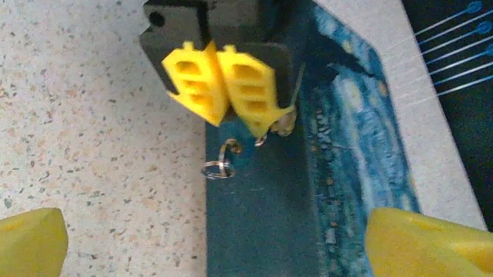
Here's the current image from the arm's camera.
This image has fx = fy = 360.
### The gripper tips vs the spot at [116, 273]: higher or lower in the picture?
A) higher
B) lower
A)

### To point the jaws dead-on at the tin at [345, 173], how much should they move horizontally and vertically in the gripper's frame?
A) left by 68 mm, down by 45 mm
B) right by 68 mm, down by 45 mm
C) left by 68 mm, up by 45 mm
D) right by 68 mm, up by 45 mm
B)

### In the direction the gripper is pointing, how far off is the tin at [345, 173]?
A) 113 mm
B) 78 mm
B)

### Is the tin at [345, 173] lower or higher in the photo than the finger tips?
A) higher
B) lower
A)

